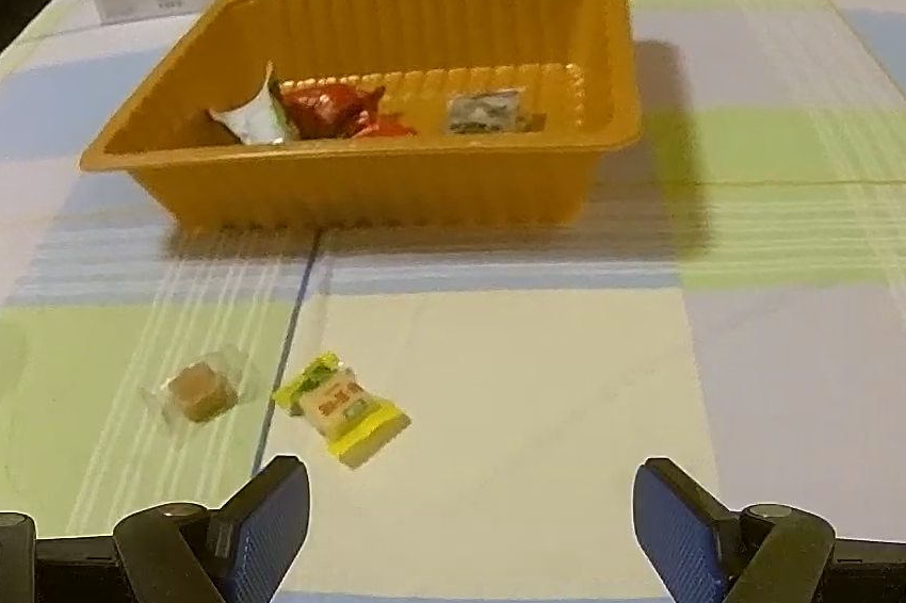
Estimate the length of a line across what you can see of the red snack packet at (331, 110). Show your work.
Real size ≈ 5.1 cm
Edges: (288, 115), (376, 105)
Apparent size = √((376 - 288)² + (115 - 105)²) = 89 px
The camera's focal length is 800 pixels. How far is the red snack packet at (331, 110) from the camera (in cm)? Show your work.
Distance = focal length × real size / apparent size = 800 × 5.1 / 89 = 45.8 cm
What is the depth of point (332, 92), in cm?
44.4
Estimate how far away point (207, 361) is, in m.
0.345
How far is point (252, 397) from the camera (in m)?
0.327
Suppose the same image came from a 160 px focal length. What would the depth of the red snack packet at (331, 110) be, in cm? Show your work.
Distance = focal length × real size / apparent size = 160 × 5.1 / 89 = 9.2 cm
